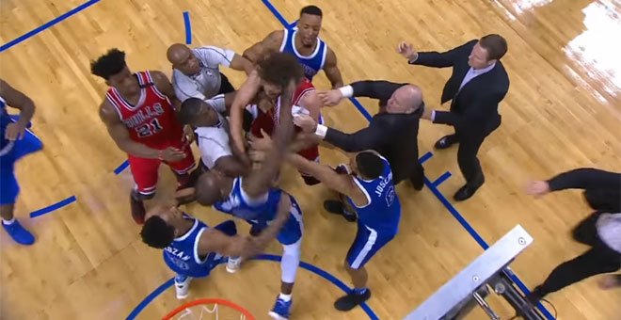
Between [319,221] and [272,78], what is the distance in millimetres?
1215

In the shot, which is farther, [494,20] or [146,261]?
[494,20]

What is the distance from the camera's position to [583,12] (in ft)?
15.9

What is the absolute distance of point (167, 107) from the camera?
11.0 ft

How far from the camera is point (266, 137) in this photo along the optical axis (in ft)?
10.8

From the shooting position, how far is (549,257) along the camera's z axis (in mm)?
3854

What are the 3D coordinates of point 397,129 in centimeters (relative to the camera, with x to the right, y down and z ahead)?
(46, -16, 320)

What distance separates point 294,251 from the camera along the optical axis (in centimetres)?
342

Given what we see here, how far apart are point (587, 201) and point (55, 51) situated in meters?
3.78

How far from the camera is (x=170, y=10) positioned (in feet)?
15.5

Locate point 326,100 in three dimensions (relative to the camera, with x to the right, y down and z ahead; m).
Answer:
(0.09, -0.34, 3.45)

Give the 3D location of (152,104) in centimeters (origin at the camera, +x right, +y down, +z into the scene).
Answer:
(-86, -30, 327)

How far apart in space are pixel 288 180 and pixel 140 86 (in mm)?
1279

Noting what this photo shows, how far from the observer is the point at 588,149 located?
4238mm

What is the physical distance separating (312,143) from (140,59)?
5.84ft

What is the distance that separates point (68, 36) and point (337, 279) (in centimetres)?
275

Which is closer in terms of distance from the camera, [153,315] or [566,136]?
[153,315]

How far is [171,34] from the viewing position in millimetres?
4629

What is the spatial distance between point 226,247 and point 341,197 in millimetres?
1121

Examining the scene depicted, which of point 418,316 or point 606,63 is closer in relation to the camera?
point 418,316

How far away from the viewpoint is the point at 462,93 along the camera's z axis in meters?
3.38

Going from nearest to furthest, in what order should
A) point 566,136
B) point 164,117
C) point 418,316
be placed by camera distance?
point 418,316, point 164,117, point 566,136

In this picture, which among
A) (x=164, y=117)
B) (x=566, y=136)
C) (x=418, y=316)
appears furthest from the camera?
(x=566, y=136)
